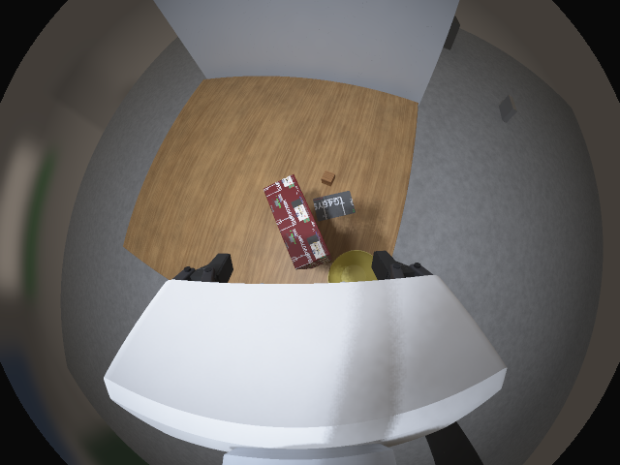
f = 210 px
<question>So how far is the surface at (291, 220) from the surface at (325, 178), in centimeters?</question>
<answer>21.6</answer>
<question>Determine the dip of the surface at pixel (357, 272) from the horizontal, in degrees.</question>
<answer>1</answer>
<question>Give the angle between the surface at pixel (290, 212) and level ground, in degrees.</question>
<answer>0</answer>
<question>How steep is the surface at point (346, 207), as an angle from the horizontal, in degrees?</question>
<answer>0</answer>
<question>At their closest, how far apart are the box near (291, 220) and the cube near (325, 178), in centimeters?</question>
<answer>7.1</answer>
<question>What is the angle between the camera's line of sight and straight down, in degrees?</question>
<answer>12</answer>
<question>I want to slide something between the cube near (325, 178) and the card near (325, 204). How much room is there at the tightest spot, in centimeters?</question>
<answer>1.9</answer>
